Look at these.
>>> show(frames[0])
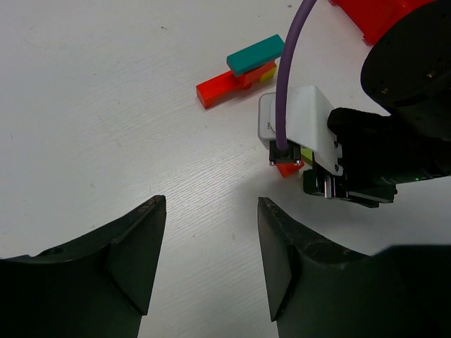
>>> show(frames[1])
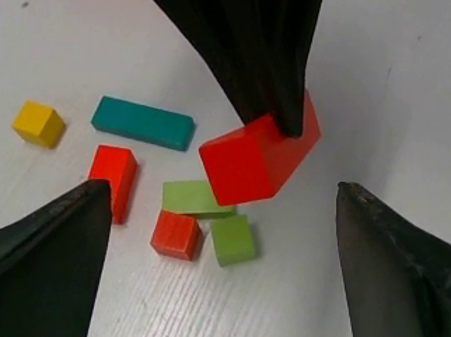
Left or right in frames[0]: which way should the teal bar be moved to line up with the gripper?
left

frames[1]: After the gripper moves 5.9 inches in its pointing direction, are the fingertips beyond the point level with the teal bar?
no

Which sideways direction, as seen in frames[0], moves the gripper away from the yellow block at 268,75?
left

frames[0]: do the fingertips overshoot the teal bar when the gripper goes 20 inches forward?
yes

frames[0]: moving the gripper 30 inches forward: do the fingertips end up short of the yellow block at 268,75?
no

